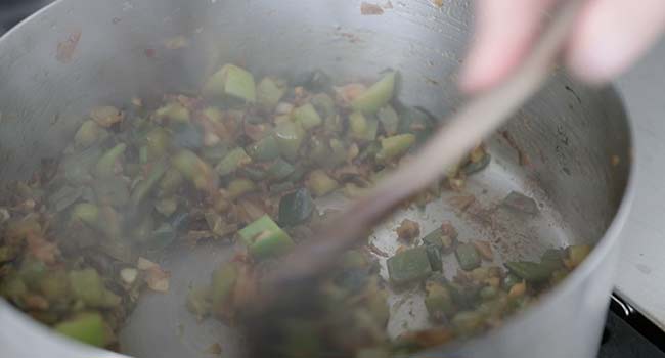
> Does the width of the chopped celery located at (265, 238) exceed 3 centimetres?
no
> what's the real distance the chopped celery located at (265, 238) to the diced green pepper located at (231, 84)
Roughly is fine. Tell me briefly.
It's about 7 centimetres.
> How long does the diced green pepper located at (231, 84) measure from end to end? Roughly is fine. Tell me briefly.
Somewhere around 2 centimetres.
